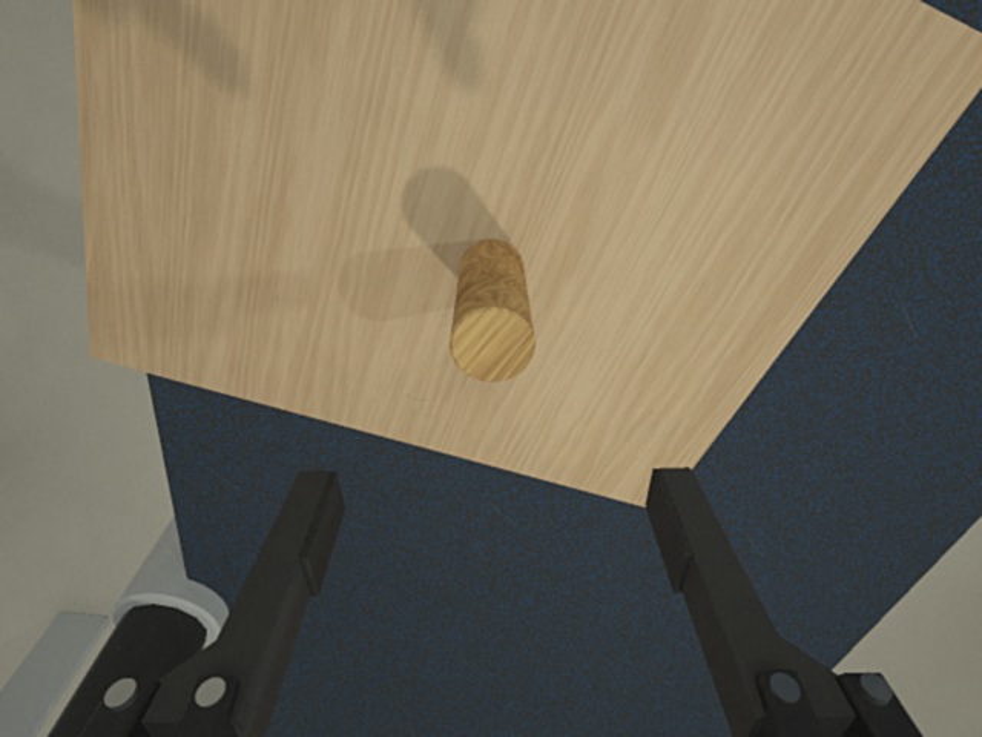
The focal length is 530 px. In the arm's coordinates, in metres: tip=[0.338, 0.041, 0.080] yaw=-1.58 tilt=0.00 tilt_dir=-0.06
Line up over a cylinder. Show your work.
Cylinder: at (491, 313)
Spot straight below the gripper: (492, 323)
Error right in the image ≈ 0.000 m
Error up in the image ≈ 0.005 m
Image right, in the arm's axes = (cos(yaw), sin(yaw)) = (cos(-1.58), sin(-1.58)) = (-0.009, -1.000)
Image up, in the arm's axes = (-sin(yaw), cos(yaw)) = (1.000, -0.009)
Move = error right × image right + error up × image up = 0.000 × (-0.009, -1.000) + 0.005 × (1.000, -0.009) = (0.005, 0.000) m
Goal = tip + move = (0.338, 0.041) + (0.005, 0.000) = (0.343, 0.041) m
Distance to move = √(0.005² + 0.000²) = 0.005 m
Already lined up (within 0.02 m)? 0.005 < 0.02, so yes
